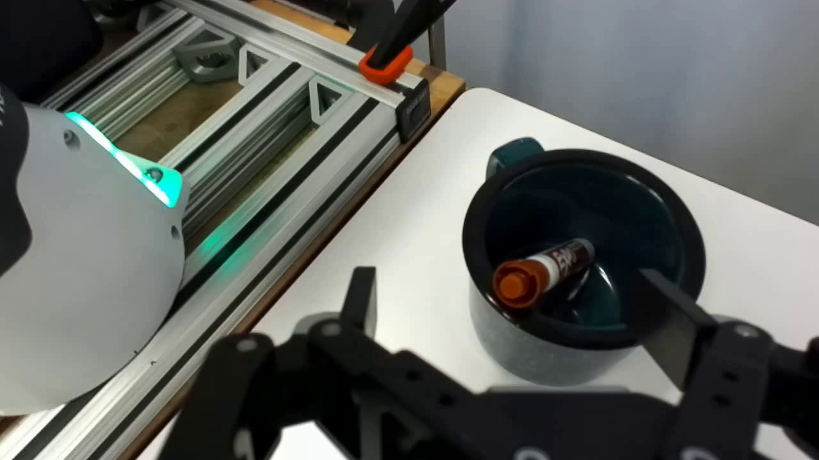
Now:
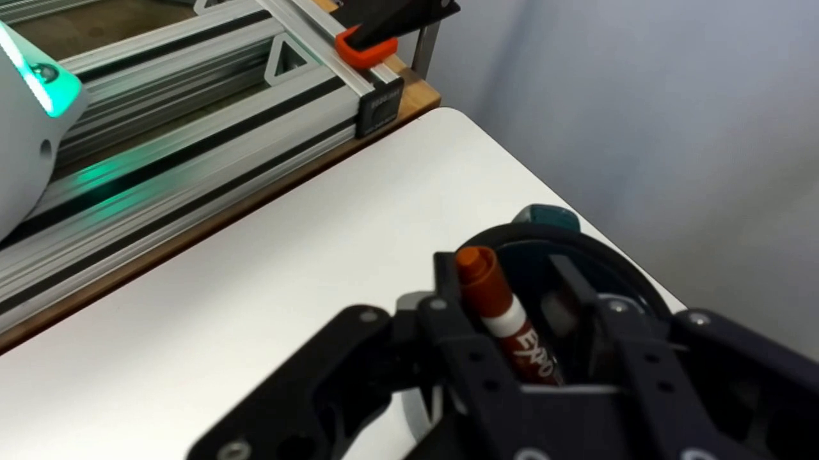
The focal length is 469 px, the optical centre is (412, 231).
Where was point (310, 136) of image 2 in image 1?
[363, 156]
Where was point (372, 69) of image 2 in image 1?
[397, 80]
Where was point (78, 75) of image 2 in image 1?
[175, 168]
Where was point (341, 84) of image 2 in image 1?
[376, 103]
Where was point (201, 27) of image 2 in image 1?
[250, 96]
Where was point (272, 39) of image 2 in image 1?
[308, 85]
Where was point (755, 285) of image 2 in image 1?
out of view
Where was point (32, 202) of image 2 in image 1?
[180, 276]
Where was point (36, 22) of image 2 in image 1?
[128, 134]
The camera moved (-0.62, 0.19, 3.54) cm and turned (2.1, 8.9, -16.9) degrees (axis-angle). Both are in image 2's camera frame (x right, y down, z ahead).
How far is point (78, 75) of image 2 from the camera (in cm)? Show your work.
Match in image 1: (175, 168)
Lens distortion: small
Without the rotation = (175, 168) rotated by (-2.1, -8.9, 16.9) degrees = (108, 97)
Shift in x = 108 - 78 = 30 px
Pixels from centre = 108 - 412 = -304 px
Depth = (focal length · move right - pixels from centre · move ahead) / shift = (469 · (-0.62) - (-304) · 3.54) / 30 = (-290.78 - (-1076.16)) / 30 = 785.38 / 30 = 26.2 cm
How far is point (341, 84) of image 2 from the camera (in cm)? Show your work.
Match in image 1: (376, 103)
Lens distortion: small
Without the rotation = (376, 103) rotated by (-2.1, -8.9, 16.9) degrees = (340, 103)
Shift in y = 103 - 84 = 19 px
Pixels from centre = 103 - 231 = -128 px
Depth = (focal length · move down - pixels from centre · move ahead) / shift = (469 · 0.19 - (-128) · 3.54) / 19 = (89.11 - (-453.12)) / 19 = 542.23 / 19 = 28.5 cm
